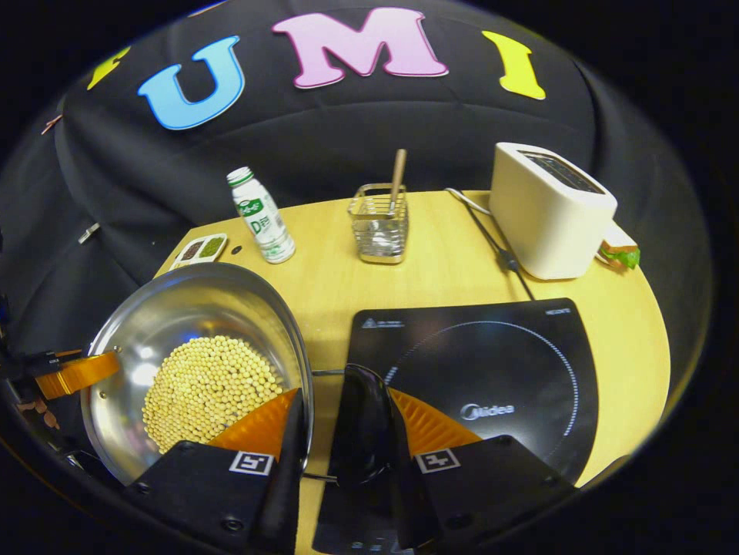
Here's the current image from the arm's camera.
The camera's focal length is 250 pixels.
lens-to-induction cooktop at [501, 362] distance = 205 millimetres
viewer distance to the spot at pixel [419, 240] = 431 millimetres
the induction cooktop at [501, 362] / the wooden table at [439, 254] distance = 235 millimetres
